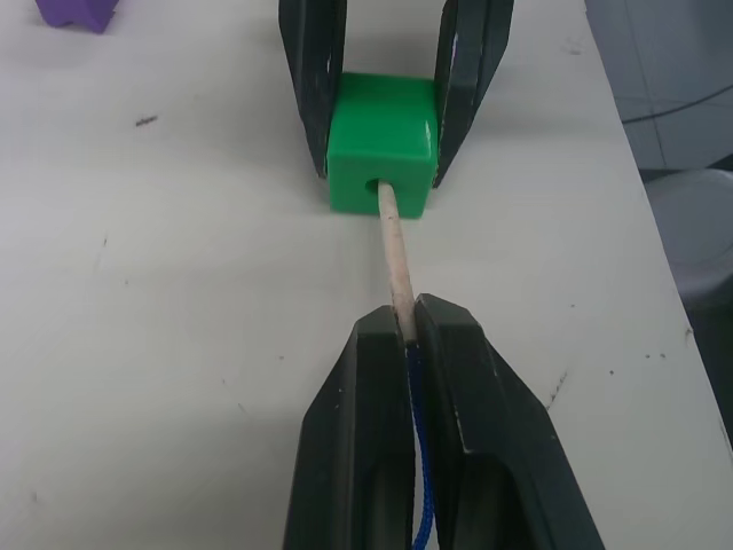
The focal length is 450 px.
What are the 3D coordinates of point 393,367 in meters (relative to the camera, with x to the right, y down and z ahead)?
(0.004, 0.014, 0.069)

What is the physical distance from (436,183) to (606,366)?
2.66 inches

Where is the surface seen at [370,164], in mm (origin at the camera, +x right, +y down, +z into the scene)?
(1, -28, 117)

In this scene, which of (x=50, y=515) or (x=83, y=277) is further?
(x=83, y=277)

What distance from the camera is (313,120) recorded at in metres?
0.12

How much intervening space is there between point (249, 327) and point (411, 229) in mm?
55

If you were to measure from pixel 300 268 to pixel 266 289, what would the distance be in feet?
0.04

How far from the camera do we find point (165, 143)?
0.15m

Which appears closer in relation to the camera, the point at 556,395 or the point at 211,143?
the point at 556,395

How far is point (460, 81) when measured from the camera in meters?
0.11

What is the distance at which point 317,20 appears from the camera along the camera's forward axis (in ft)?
0.36

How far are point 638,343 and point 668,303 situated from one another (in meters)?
0.02

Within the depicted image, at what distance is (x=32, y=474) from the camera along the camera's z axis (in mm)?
107

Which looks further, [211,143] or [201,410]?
[211,143]

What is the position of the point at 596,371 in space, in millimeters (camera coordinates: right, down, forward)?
(62, 27, 120)

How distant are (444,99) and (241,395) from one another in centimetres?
9.2

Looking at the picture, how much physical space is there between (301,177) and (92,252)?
0.07 metres

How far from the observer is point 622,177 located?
14.7cm

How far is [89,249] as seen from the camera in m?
0.13

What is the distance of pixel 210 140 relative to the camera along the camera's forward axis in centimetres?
14.8

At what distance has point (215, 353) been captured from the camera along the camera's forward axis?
0.388ft
